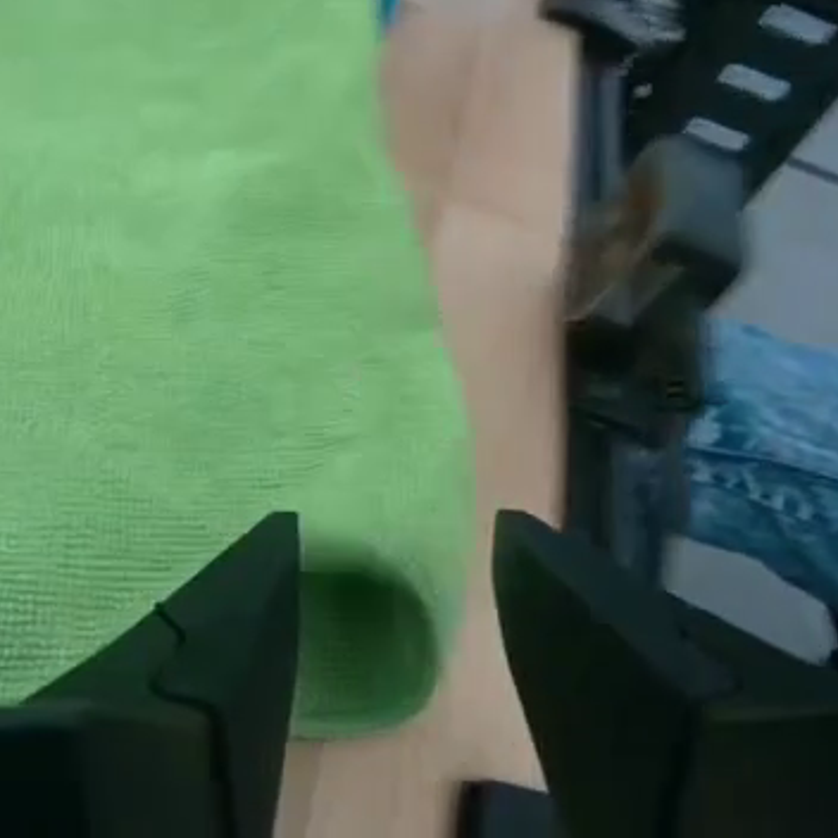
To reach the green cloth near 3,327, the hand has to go left.
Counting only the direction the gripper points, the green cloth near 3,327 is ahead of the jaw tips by 8.3 cm.
